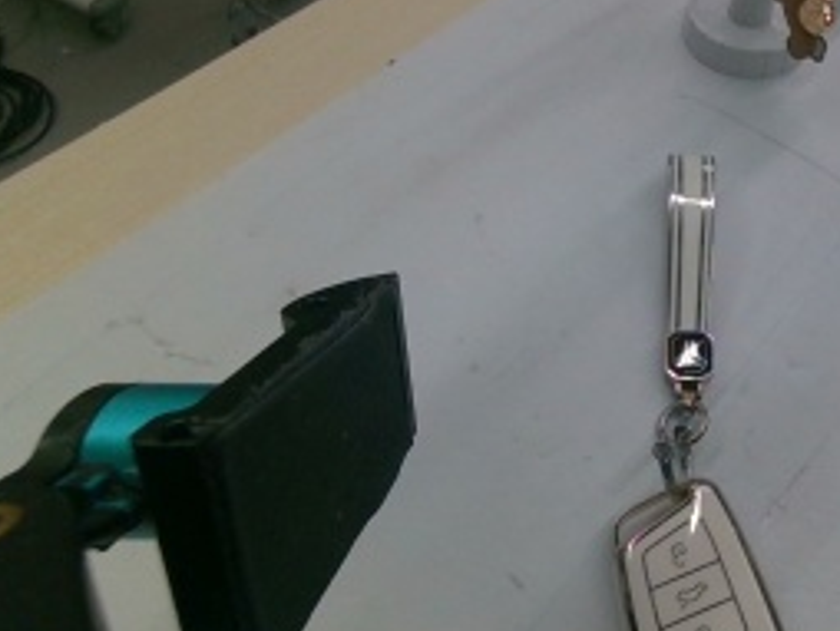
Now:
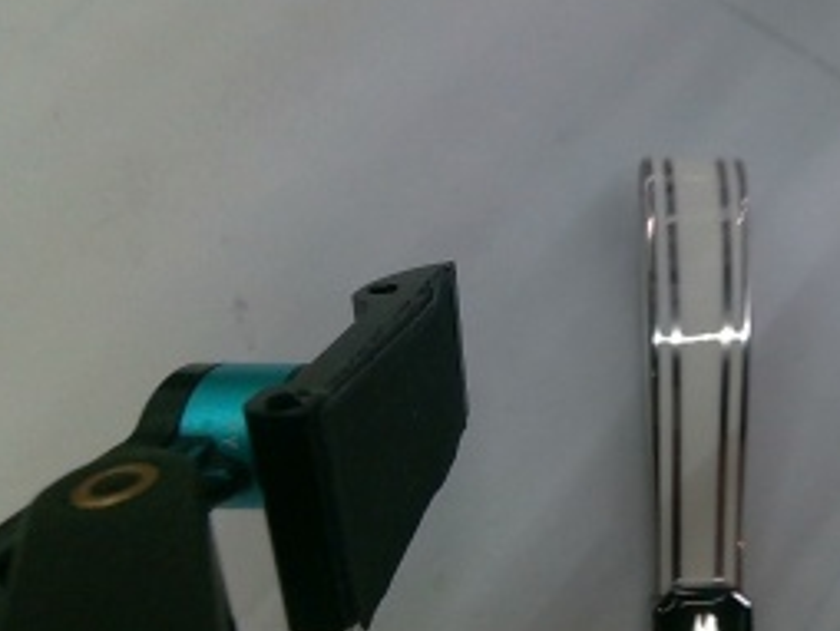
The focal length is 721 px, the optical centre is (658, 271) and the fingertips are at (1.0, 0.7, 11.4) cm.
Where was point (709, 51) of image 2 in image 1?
[704, 127]
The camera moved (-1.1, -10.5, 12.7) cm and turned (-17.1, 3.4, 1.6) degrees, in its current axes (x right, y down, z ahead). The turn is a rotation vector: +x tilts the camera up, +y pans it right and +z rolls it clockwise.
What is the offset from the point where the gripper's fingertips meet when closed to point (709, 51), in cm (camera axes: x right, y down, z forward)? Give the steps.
In image 1: (704, 127)
Lens distortion: small
Without the rotation = (704, 127) rotated by (17.1, -3.4, -1.6) degrees = (656, -119)
Disparity in y = -119 - 51 = -170 px
Pixels from centre = -119 - 271 = -390 px
Depth = (focal length × move down - pixels from centre × move ahead) / disparity = (721 × (-10.5) - (-390) × 12.7) / (-170) = (-7570.5 - (-4953)) / (-170) = -2617.5 / (-170) = 15.4 cm
Right of the camera = (x - centre x) × depth / focal length = (709 - 658) × 15.4 / 721 = 1.1 cm
Down from the camera = (y - centre y) × depth / focal length = (51 - 271) × 15.4 / 721 = -4.7 cm
From the fingertips = (right, down, depth) - fingertips = (1.1, -4.7, 15.4) - (1.0, 0.7, 11.4) = (0.1, -5.4, 4.0) cm
Between the fingers? no
